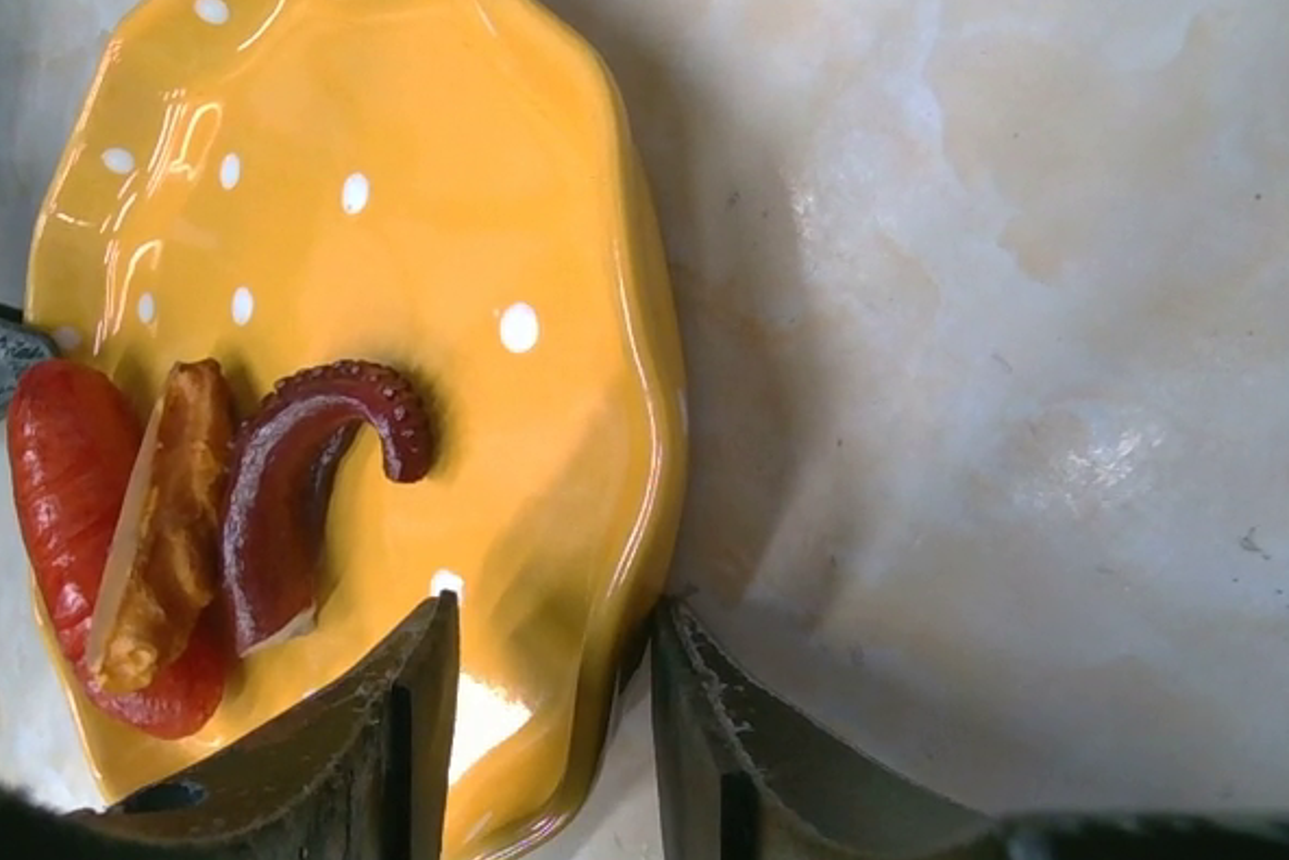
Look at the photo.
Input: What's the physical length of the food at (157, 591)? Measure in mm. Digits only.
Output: 68
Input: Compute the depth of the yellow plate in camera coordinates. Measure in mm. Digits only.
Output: 181
